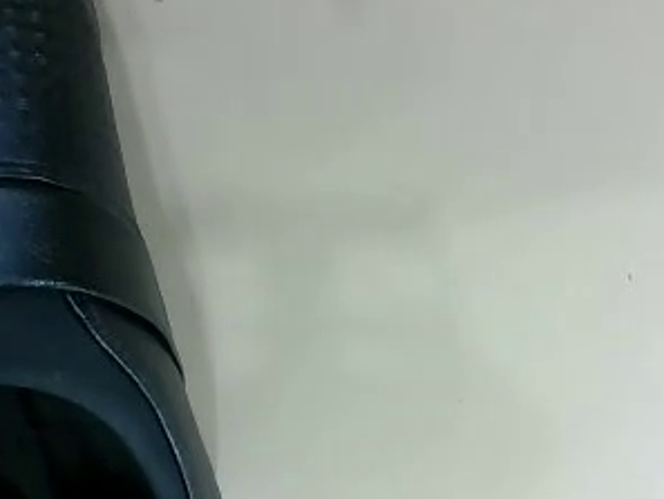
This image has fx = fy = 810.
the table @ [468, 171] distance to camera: 10.0 in
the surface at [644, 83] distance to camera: 10.2 in
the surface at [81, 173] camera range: 6.6 in
